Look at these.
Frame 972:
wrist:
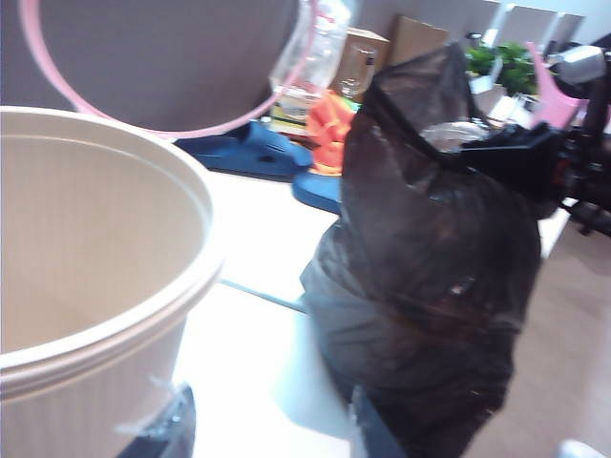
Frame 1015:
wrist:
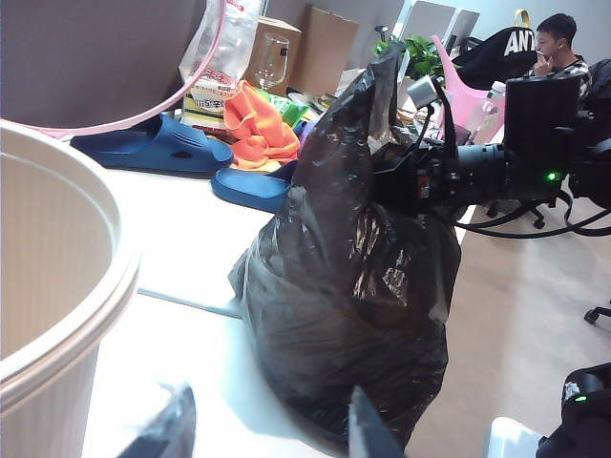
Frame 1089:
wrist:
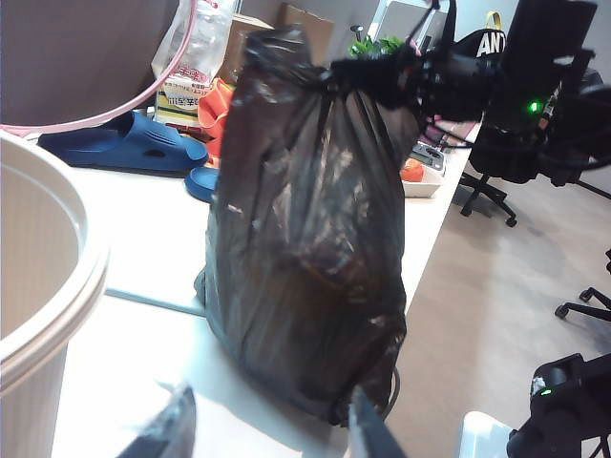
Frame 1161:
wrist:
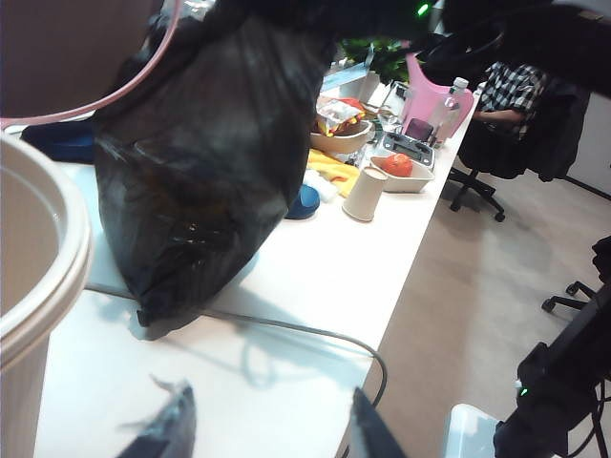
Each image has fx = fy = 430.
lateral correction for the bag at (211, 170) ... Left 10.1cm.
